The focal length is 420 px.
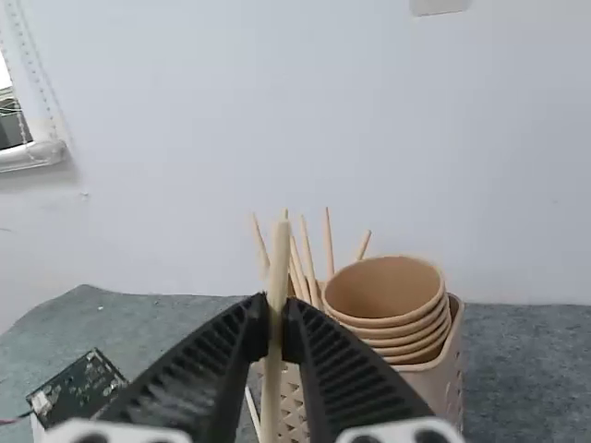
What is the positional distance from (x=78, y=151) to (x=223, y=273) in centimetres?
29.3

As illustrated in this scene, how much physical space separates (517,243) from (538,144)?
0.111 metres

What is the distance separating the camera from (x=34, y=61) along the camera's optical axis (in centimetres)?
60.2

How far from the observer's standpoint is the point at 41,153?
2.129ft

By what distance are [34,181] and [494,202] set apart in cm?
71.1

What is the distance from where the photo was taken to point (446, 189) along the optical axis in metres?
0.478

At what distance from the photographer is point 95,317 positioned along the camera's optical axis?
665mm

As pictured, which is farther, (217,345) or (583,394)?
(583,394)

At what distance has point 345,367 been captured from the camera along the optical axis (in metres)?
0.097

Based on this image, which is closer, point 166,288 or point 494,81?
point 494,81

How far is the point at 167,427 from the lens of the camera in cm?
7.6

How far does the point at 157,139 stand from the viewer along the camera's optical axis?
596 mm

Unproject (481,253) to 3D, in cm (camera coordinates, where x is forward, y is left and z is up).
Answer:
(49.1, -22.1, -4.1)

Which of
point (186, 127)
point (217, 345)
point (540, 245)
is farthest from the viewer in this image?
point (186, 127)

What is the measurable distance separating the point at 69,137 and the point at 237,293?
1.158 feet

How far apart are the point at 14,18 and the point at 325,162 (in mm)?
486

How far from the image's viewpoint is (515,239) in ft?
1.527

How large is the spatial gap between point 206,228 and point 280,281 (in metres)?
0.519

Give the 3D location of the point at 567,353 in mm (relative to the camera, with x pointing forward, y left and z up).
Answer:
(386, -253, -124)

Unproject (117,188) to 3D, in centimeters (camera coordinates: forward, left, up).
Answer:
(66.2, 27.4, 4.6)

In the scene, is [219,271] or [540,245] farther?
[219,271]

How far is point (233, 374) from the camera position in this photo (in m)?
0.097

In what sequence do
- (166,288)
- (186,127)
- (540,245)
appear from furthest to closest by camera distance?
(166,288) > (186,127) > (540,245)
